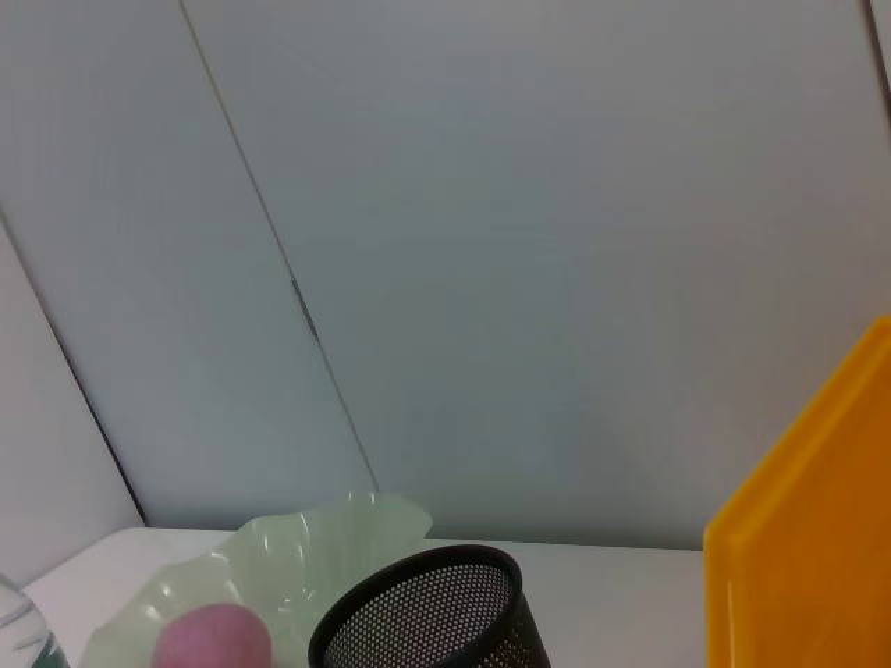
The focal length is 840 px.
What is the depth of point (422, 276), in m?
0.538
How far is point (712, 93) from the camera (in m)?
0.388
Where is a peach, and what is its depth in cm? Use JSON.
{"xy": [213, 642], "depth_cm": 46.2}
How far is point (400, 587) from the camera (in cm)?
35.1
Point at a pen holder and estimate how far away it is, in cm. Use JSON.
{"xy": [433, 613], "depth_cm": 35.3}
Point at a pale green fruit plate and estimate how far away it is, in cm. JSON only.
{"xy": [327, 550], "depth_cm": 58.3}
